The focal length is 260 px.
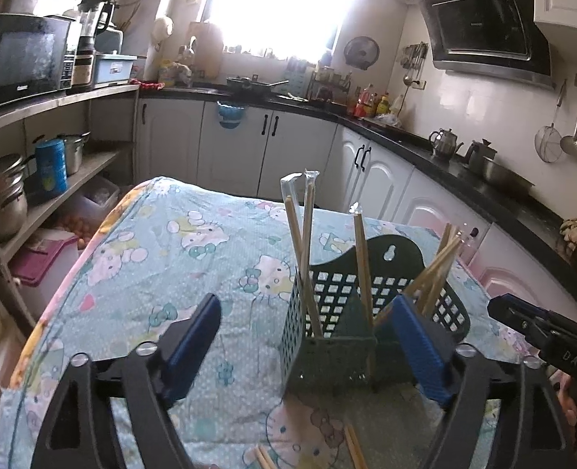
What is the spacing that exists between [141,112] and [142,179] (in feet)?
1.442

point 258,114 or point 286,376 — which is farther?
point 258,114

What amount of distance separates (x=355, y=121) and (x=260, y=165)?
2.126 feet

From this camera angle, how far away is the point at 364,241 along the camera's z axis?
223 millimetres

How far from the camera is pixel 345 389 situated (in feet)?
0.812

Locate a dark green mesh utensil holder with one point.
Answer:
[339, 321]

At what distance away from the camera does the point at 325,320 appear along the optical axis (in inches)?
10.82

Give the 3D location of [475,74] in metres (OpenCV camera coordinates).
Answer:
(1.061, -0.933, 0.983)

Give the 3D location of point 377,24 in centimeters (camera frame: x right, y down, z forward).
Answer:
(71.4, -177.8, 155.9)

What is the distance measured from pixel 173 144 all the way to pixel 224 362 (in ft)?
4.928

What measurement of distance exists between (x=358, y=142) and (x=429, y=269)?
1178mm

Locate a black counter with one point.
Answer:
[452, 166]

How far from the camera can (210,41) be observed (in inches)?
59.14

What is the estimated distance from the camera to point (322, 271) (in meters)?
0.241

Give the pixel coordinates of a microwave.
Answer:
[24, 61]

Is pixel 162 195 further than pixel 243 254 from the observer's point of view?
Yes

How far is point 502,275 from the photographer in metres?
0.464

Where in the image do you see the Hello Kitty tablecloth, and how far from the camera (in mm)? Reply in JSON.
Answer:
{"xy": [205, 258], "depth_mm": 391}

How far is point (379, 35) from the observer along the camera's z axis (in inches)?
63.55

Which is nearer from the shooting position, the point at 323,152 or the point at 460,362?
the point at 460,362

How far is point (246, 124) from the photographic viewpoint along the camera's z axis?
1.434 metres
